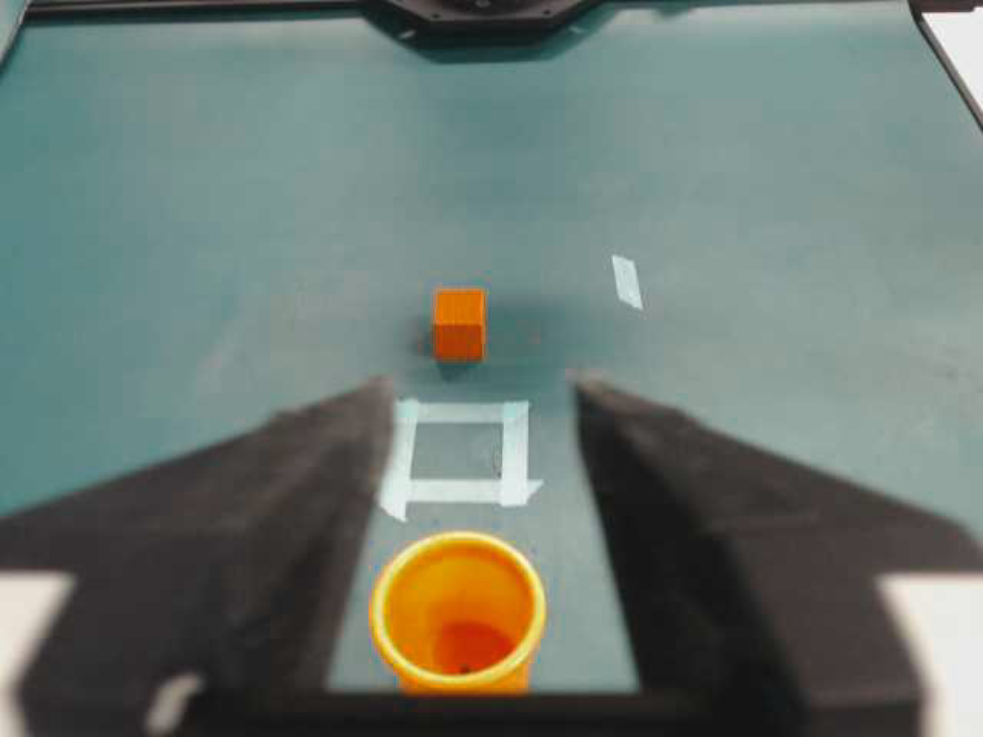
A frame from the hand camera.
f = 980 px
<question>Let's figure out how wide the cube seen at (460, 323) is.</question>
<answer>Best guess: 2.5 cm.</answer>
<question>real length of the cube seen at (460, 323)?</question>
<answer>Around 3.7 cm long.</answer>
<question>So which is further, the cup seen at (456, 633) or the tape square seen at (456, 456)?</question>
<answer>The tape square lies farther out.</answer>
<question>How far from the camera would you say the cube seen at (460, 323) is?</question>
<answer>47.4 cm or so.</answer>
